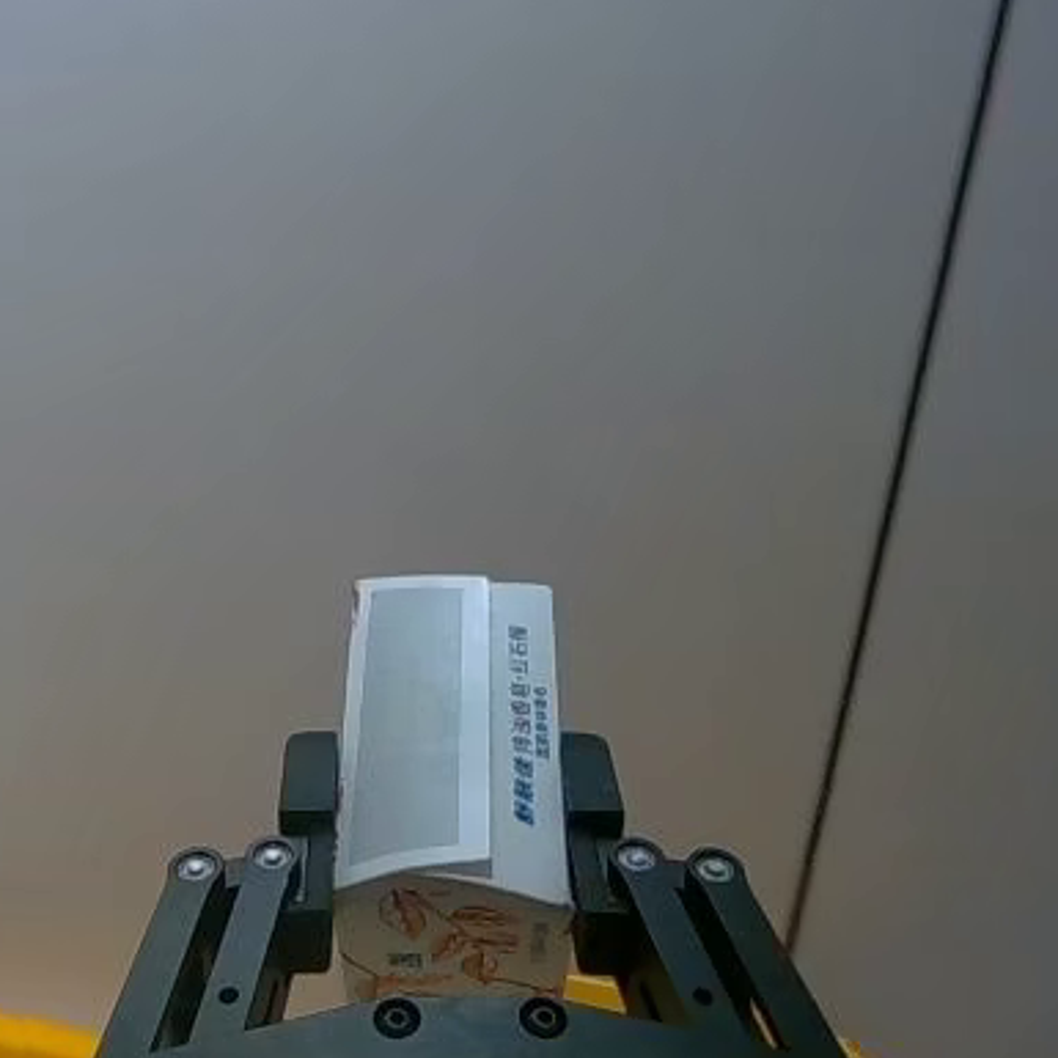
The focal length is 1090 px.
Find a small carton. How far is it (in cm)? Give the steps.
Position in the image: (452, 899)
Edges: (342, 788), (559, 788)
Apparent size = 559 - 342 = 217 px
Actual size ~ 3.2 cm
Depth = focal length * actual size / apparent size = 1090 * 3.2 / 217 = 16.1 cm
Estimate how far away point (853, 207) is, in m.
0.369
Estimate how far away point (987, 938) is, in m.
0.437
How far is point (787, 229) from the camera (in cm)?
37.6
